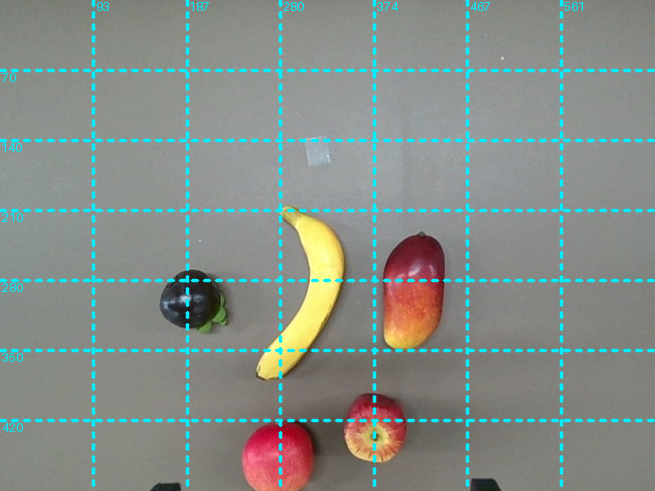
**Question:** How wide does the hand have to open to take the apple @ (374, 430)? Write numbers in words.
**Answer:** six centimetres

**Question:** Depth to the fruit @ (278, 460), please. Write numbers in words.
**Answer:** fifty-one centimetres

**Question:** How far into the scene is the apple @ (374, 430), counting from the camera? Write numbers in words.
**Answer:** fifty centimetres

